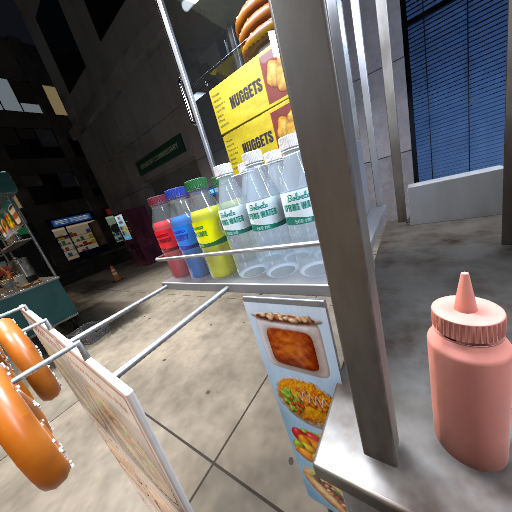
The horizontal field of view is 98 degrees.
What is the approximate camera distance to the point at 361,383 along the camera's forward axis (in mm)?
216

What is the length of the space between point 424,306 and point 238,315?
2.19 meters

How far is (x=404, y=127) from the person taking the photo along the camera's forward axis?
10.087 ft

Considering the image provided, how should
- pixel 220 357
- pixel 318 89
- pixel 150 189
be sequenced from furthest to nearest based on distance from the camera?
1. pixel 150 189
2. pixel 220 357
3. pixel 318 89

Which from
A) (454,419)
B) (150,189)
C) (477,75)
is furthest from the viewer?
(150,189)

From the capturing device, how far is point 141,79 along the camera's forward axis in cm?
523.1

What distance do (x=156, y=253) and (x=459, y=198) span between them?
7.63 metres

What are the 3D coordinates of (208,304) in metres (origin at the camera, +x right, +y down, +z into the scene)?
(-0.082, 0.083, 0.377)

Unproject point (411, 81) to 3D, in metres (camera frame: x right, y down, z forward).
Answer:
(2.194, -2.463, 3.097)

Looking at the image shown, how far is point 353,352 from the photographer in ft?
0.68

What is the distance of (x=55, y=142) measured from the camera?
1709.5cm

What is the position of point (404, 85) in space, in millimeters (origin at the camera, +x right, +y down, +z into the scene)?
(1973, -2265, 2916)

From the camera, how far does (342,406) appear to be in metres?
0.31

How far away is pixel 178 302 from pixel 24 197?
19.80 meters

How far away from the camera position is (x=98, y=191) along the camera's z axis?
63.085 feet

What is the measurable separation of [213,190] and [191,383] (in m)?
3.85

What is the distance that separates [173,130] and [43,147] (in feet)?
61.26

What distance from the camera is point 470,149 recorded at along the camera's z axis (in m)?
3.13

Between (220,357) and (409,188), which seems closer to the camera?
(409,188)

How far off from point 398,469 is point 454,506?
0.147 feet

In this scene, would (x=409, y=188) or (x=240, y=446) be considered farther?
(x=240, y=446)

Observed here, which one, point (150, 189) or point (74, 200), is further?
point (74, 200)

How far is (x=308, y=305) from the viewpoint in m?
0.32
